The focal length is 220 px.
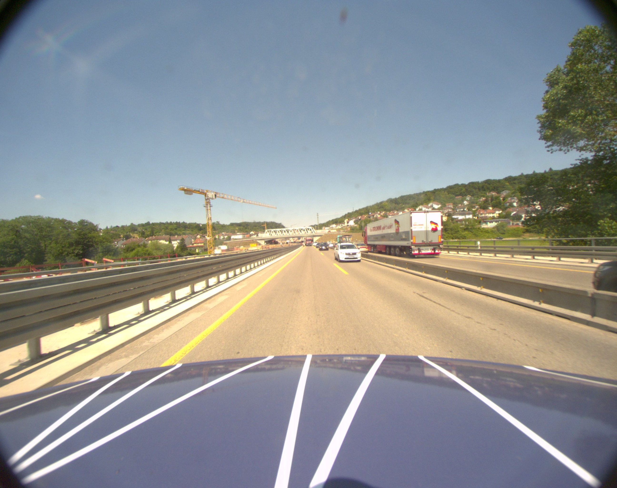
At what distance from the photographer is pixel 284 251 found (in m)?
30.5

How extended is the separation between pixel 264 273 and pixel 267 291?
521 cm

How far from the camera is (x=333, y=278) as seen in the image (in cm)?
1009

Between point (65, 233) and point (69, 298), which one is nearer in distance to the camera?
point (69, 298)

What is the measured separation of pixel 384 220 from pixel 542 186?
14609mm

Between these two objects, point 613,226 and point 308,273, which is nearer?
point 308,273

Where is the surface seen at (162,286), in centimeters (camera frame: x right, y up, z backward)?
(-353, -96, -522)

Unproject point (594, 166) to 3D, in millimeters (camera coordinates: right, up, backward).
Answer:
(25544, 7105, -19414)

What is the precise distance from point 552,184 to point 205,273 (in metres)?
29.4

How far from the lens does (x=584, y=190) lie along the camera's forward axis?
58.7ft

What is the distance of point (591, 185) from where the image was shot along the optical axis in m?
19.5

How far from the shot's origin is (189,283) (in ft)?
21.2

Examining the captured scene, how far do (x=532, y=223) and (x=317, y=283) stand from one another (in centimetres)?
2537

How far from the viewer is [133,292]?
4347mm

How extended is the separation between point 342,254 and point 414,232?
18.7 ft

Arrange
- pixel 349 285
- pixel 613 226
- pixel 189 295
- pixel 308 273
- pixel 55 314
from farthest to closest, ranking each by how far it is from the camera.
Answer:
pixel 613 226 > pixel 308 273 > pixel 349 285 > pixel 189 295 > pixel 55 314

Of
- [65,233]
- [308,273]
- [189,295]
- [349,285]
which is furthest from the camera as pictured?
[65,233]

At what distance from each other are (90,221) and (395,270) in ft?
321

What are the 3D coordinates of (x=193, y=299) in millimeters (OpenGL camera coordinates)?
(-3660, -1651, -6809)

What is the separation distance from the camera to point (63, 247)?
62548 mm

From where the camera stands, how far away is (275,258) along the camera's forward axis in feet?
77.7

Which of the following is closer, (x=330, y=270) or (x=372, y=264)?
(x=330, y=270)

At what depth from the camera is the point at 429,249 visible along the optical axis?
56.7 ft
